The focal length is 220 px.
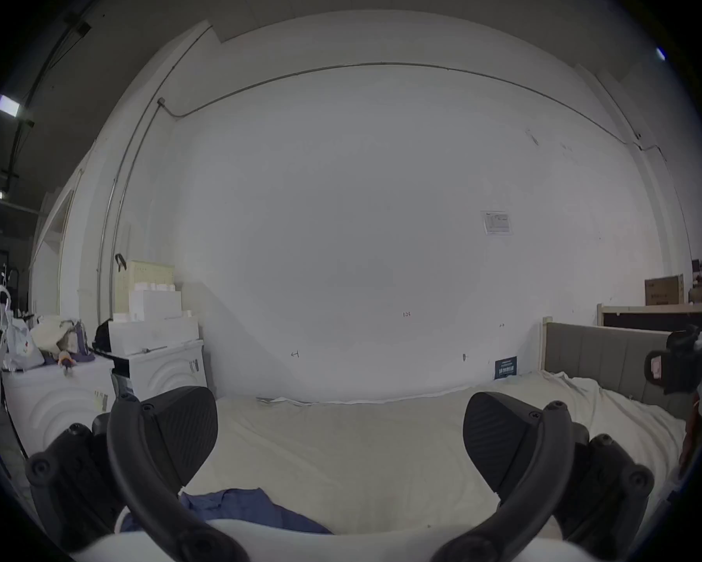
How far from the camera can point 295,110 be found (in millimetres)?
1385

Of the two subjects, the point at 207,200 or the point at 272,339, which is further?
the point at 207,200

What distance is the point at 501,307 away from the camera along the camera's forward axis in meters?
1.154

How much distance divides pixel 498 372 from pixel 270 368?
141.5 cm

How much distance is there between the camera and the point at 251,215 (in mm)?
1315

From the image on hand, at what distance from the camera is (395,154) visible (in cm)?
129.0

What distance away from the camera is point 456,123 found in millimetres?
1292

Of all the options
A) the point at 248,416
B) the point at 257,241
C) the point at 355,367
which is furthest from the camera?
the point at 257,241

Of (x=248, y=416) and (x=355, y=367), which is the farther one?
(x=355, y=367)

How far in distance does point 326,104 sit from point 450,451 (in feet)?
7.175

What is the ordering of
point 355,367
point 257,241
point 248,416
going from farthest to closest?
point 257,241
point 355,367
point 248,416

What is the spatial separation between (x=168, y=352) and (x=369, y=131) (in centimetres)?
182.9

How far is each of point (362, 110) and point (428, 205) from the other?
0.909m

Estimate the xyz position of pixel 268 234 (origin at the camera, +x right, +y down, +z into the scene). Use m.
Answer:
(-0.506, -0.289, 1.292)

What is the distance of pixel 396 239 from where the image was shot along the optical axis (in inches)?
48.69

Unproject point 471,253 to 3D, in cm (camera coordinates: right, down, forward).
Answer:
(72.7, -16.8, 120.1)

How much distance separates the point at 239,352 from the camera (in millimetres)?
1236

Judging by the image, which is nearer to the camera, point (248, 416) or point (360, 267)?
point (248, 416)

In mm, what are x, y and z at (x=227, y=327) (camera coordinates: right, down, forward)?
(-795, 297, 1258)

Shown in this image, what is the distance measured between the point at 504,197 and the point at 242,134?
2.029 meters

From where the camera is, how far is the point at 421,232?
4.041ft

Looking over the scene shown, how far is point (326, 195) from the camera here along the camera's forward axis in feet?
4.233

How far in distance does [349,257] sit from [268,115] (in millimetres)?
1401
